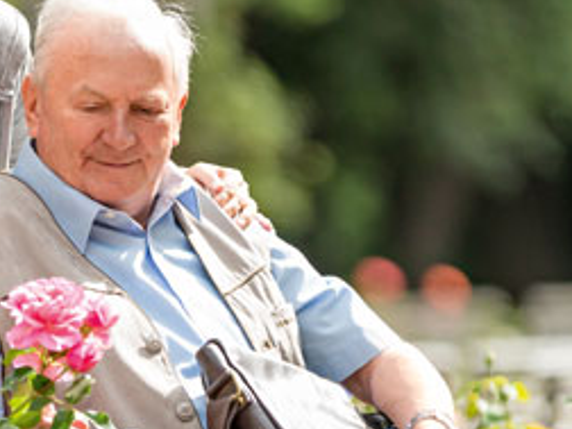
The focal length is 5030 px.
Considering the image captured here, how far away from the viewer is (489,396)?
8.75 metres

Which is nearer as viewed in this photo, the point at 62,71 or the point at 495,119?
the point at 62,71

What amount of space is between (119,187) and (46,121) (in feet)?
0.47

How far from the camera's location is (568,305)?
50.7 metres

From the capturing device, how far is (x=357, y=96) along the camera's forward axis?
175 ft

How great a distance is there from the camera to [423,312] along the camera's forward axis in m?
42.2

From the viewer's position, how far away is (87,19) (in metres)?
6.92

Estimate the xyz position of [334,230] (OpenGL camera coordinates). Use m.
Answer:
(0.51, -0.17, -53.02)

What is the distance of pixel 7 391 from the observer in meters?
6.16

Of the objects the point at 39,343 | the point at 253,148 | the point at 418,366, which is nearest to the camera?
the point at 39,343

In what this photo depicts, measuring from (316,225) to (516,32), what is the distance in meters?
2.99

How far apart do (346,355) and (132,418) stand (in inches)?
28.6

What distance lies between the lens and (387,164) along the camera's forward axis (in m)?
56.3

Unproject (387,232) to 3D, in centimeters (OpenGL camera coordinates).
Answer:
(115, -21, -5735)

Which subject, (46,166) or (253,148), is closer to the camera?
(46,166)

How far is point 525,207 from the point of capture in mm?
63323

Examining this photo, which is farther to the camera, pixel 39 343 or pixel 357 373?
pixel 357 373

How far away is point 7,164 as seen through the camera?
25.0 feet

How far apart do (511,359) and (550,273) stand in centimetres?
4310

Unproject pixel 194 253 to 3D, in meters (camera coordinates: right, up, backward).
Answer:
(-0.13, -0.06, -7.26)

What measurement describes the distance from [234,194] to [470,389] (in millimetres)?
1327

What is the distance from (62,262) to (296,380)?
374 millimetres

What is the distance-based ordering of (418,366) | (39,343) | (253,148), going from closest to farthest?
(39,343)
(418,366)
(253,148)
